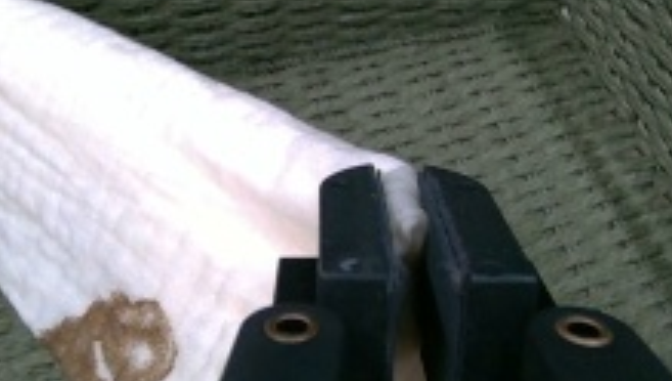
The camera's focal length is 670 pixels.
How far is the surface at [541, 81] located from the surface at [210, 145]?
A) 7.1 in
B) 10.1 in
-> B
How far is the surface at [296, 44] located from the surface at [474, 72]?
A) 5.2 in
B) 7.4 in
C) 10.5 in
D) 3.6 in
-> D
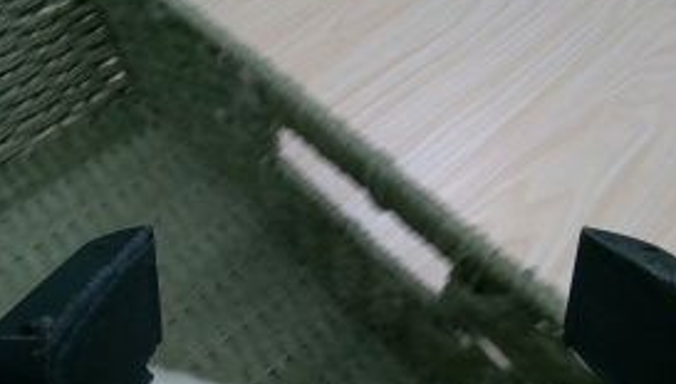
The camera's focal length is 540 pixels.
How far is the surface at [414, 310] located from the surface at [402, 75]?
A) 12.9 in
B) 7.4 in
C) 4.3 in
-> B
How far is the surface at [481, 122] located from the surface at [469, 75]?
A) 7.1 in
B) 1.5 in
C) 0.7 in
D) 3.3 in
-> B
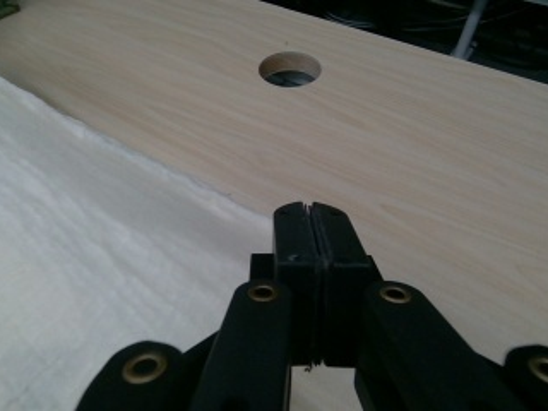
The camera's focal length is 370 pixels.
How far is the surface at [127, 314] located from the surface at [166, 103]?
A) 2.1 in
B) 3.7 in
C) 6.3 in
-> C
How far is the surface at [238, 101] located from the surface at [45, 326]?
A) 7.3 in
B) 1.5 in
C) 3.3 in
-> A
